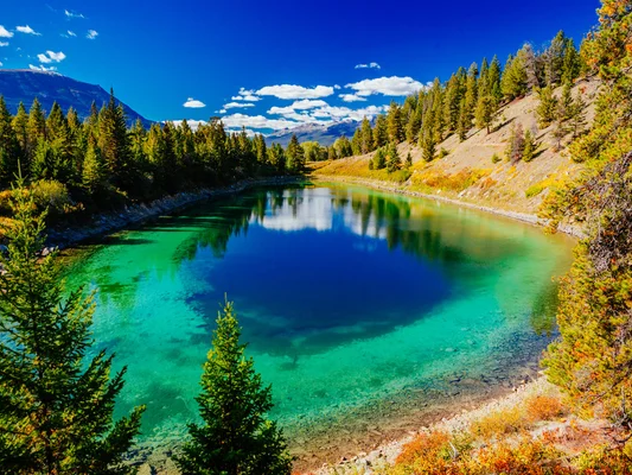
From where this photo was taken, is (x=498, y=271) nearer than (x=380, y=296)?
No

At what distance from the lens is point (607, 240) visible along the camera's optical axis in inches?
377

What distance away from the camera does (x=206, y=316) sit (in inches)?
1110

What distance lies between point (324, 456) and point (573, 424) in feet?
29.3

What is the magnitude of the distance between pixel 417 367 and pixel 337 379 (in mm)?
4830

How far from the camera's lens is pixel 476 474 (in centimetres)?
1073

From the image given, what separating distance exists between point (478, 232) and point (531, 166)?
94.6 ft

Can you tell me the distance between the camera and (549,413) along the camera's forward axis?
1458 cm

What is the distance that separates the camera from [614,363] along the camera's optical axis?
9920 mm

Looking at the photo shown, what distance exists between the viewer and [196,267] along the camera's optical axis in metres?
40.5

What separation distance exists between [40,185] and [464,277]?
51.2m

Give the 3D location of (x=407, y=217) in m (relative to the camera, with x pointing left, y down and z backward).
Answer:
(-17.54, -3.76, -72.65)

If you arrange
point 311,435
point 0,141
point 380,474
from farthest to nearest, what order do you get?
1. point 0,141
2. point 311,435
3. point 380,474

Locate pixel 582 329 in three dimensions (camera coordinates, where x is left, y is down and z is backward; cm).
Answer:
(-817, 281, -1160)

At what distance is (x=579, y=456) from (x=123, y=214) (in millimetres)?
67389

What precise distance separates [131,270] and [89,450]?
32.5m

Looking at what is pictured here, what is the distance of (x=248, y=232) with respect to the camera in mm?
60731

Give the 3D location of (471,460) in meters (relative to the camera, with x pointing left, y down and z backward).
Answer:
(-4.74, 6.79, -11.56)

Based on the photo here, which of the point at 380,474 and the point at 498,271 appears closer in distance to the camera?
the point at 380,474

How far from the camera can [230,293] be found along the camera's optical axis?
107ft

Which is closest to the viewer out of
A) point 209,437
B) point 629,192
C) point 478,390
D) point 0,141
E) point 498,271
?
point 629,192

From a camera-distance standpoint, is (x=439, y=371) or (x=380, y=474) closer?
(x=380, y=474)

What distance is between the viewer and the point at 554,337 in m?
24.4
